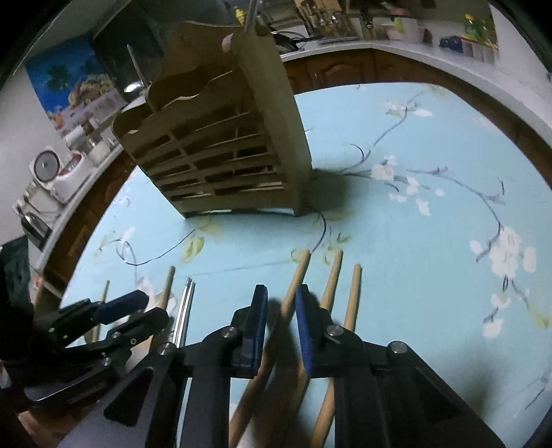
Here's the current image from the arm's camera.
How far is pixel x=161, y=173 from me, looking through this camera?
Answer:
Maybe 6.3 in.
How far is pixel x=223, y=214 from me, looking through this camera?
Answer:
Maybe 7.3 in.
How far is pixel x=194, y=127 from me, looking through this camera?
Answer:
Maybe 4.4 in.
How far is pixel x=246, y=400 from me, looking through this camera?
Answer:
Maybe 3.4 in.
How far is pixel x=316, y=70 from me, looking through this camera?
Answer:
Maybe 30.1 in.
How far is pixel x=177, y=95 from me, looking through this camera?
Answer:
Maybe 4.4 in.
